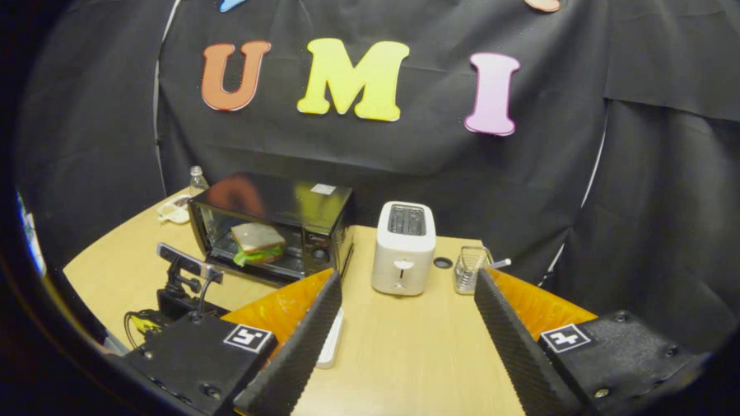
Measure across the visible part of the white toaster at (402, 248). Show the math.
Actual size ~ 11.6 cm
Opposite edges: (376, 246), (434, 252)
Apparent size = sqrt((434 - 376)**2 + (252 - 246)**2) = 58 px
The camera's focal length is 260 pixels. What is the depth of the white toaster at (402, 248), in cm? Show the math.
Distance from the camera = focal length * actual size / apparent size = 260 * 11.6 / 58 = 52.0 cm
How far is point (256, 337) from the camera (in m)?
0.060
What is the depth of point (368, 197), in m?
0.882
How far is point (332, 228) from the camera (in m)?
0.460
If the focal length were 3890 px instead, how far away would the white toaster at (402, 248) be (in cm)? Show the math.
Distance from the camera = focal length * actual size / apparent size = 3890 * 11.6 / 58 = 778.0 cm
